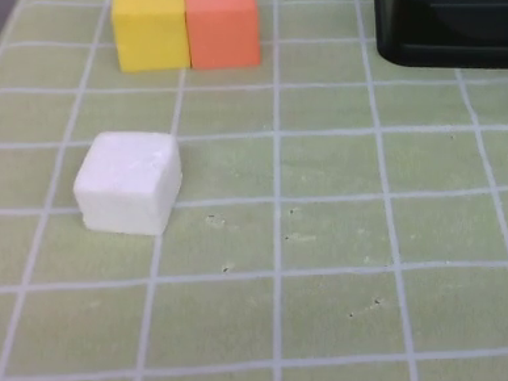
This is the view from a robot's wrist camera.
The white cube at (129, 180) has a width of 4.5 cm.
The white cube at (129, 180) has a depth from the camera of 33.4 cm.
